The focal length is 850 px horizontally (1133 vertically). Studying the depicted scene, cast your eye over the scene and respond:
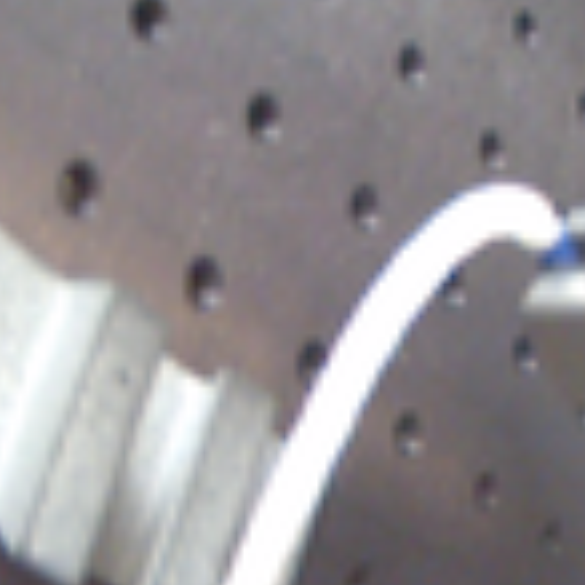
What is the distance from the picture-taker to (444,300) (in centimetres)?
16.8

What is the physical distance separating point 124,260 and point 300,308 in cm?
3.3

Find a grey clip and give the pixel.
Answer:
(28, 388)

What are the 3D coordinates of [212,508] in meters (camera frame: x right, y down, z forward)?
(-0.011, 0.022, 0.111)

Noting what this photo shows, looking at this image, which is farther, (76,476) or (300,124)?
(300,124)

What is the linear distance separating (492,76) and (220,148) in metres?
0.07

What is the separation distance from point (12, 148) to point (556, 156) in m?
0.12

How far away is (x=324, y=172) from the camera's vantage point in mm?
152

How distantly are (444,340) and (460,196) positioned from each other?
0.02 meters

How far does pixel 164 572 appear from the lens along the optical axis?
0.351 ft

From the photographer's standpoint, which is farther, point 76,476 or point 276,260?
point 276,260

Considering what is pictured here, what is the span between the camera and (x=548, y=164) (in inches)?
7.22

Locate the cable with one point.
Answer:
(348, 380)

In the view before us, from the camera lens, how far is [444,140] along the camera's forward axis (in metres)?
0.17

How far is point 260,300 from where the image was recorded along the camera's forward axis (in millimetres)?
146

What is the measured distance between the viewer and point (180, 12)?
138 mm

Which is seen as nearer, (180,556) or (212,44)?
(180,556)

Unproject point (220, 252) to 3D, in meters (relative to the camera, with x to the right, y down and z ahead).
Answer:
(-0.012, -0.005, 0.142)

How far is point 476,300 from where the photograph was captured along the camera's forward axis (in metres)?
0.17
